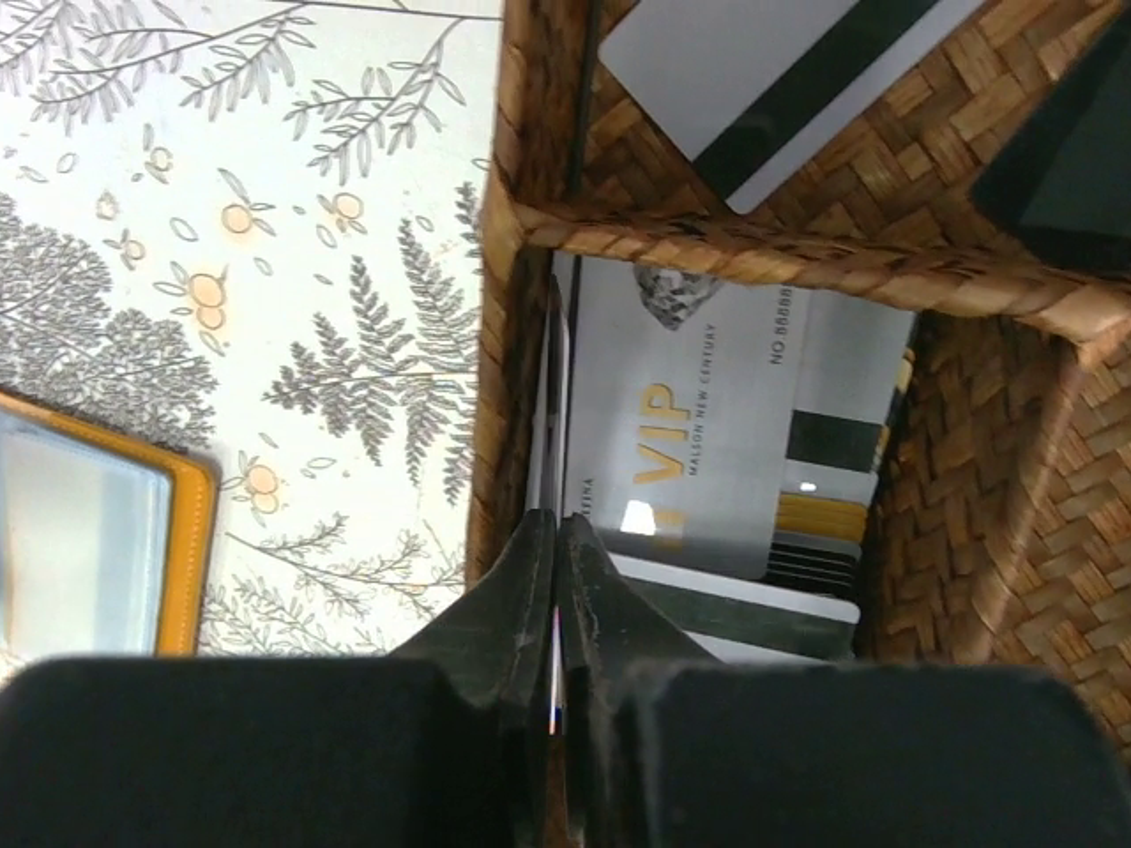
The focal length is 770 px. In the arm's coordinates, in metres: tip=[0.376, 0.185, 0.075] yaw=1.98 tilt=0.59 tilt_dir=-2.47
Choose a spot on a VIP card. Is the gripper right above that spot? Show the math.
VIP card: at (672, 444)
Where the gripper would land: (592, 448)
Error right in the image ≈ 0.020 m
Error up in the image ≈ 0.001 m
Image right, in the arm's axes = (cos(yaw), sin(yaw)) = (cos(1.98), sin(1.98)) = (-0.398, 0.917)
Image up, in the arm's axes = (-sin(yaw), cos(yaw)) = (-0.917, -0.398)
Move = error right · image right + error up · image up = 0.020 · (-0.398, 0.917) + 0.001 · (-0.917, -0.398) = (-0.009, 0.018) m
Goal = tip + move = (0.376, 0.185) + (-0.009, 0.018) = (0.367, 0.203) m
Distance to move = √((-0.009)² + 0.018²) = 0.02012 m
Lined up (within 0.02 m)? 0.02012 ≥ 0.02, so no
